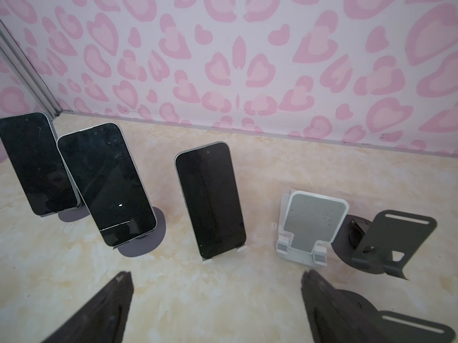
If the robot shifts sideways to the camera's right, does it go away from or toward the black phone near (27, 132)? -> away from
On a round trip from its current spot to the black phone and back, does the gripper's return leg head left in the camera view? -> no
